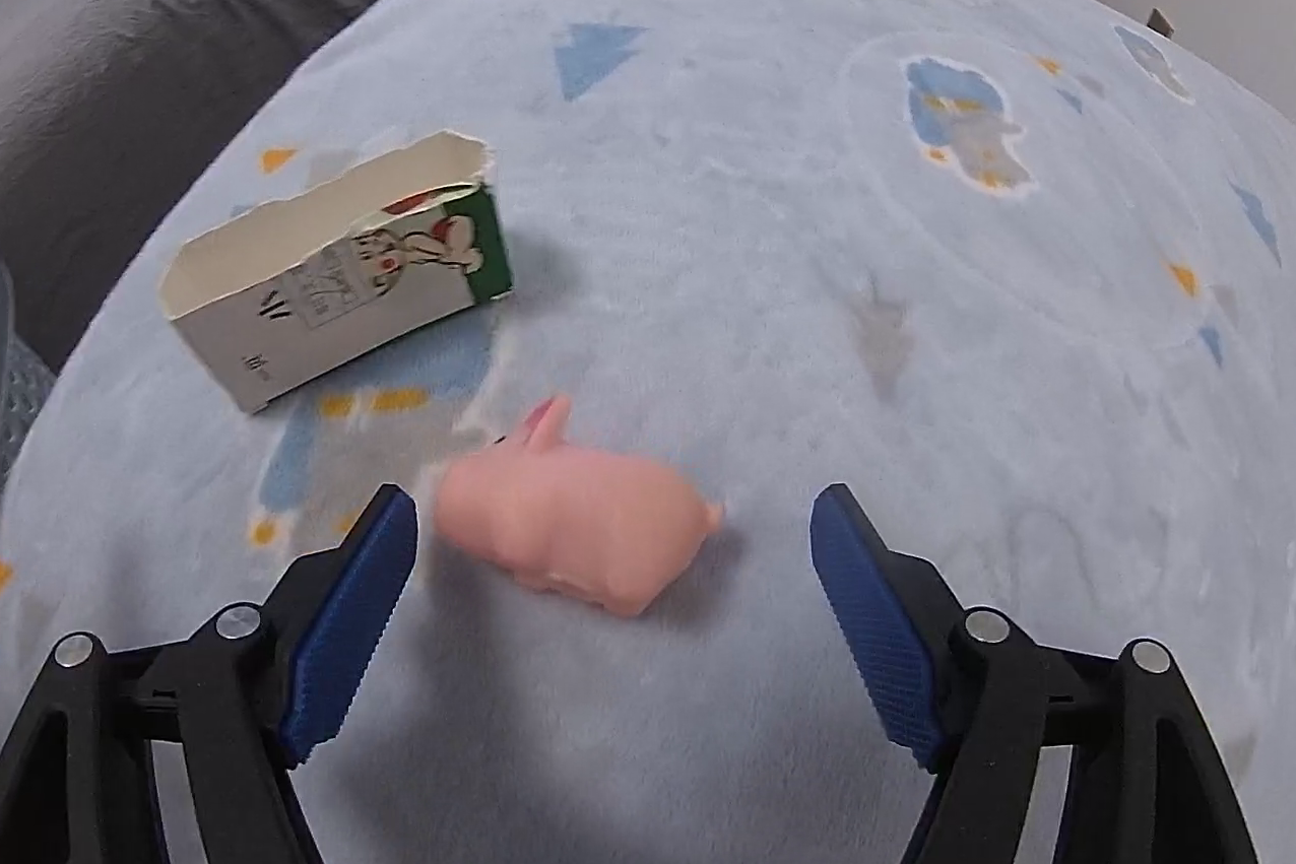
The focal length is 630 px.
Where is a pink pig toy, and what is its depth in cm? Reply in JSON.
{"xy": [590, 524], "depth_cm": 9.9}
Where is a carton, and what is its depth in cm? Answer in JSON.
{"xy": [308, 281], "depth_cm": 12.6}
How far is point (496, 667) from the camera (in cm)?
11.2
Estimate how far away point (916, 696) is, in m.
0.07
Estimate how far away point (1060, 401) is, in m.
0.14
